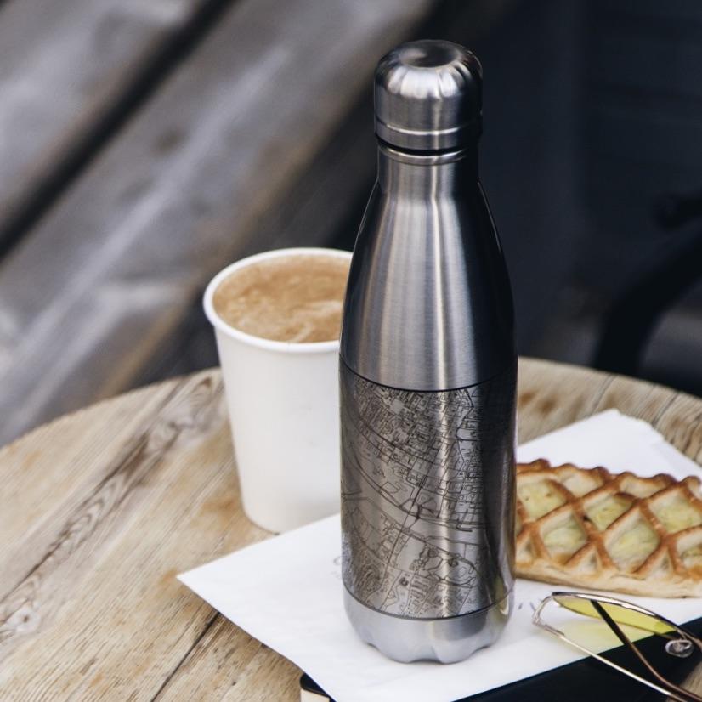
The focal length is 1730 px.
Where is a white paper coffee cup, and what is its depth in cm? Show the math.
Position in the image: (280, 414)
Edges: (257, 256), (296, 526)
Size in the image = √((296 − 257)² + (526 − 256)²) = 273 px
True size ≈ 13.2 cm
Distance = focal length × true size ÷ size in the image = 1730 × 13.2 ÷ 273 = 83.6 cm
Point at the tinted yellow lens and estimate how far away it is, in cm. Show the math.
Position in the image: (615, 614)
Edges: (553, 597), (674, 630)
Size in the image = √((674 − 553)² + (630 − 597)²) = 125 px
True size ≈ 5.5 cm
Distance = focal length × true size ÷ size in the image = 1730 × 5.5 ÷ 125 = 76.1 cm
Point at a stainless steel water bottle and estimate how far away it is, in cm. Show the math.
Position in the image: (429, 376)
Edges: (429, 41), (429, 657)
Size in the image = 657 − 41 = 616 px
True size ≈ 24.4 cm
Distance = focal length × true size ÷ size in the image = 1730 × 24.4 ÷ 616 = 68.5 cm
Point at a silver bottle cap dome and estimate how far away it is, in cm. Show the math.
Position in the image: (428, 96)
Edges: (389, 144), (467, 49)
Size in the image = √((467 − 389)² + (144 − 49)²) = 123 px
True size ≈ 4.5 cm
Distance = focal length × true size ÷ size in the image = 1730 × 4.5 ÷ 123 = 63.3 cm
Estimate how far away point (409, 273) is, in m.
0.668
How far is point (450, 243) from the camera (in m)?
0.663
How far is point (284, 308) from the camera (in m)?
0.853
